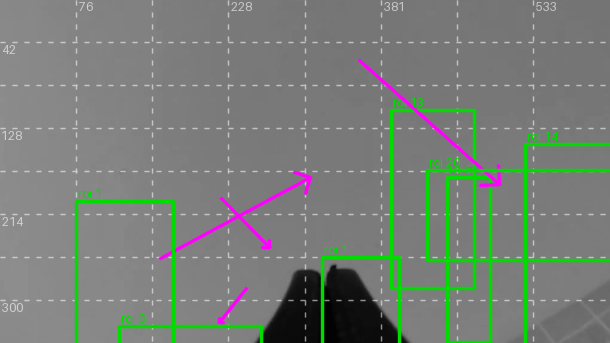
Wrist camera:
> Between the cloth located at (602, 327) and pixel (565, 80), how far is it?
approx. 0.248 m
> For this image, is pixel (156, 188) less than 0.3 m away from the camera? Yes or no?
no
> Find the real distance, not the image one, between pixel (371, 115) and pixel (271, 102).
approx. 0.102 m
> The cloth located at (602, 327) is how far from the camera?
approx. 0.550 m
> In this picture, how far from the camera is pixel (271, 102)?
approx. 0.545 m
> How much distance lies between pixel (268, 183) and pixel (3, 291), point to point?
approx. 0.319 m
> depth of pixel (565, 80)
approx. 0.528 m
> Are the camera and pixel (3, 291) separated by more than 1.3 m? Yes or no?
no
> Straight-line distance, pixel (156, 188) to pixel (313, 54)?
approx. 0.215 m
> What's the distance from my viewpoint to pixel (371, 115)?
approx. 0.545 m
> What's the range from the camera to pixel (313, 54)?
approx. 0.532 m
